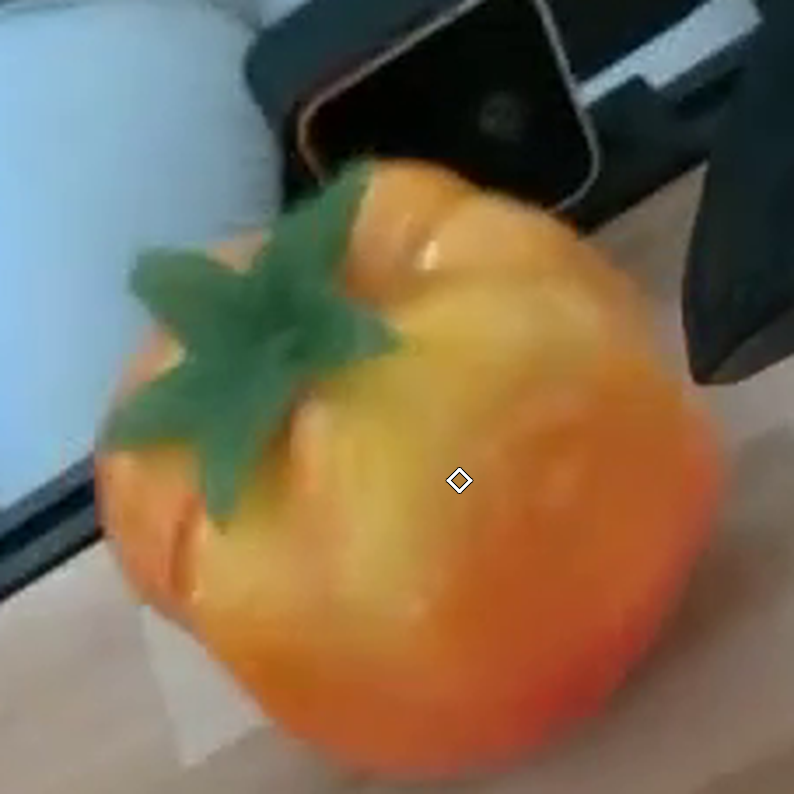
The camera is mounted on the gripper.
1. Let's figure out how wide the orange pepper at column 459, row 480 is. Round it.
About 3 inches
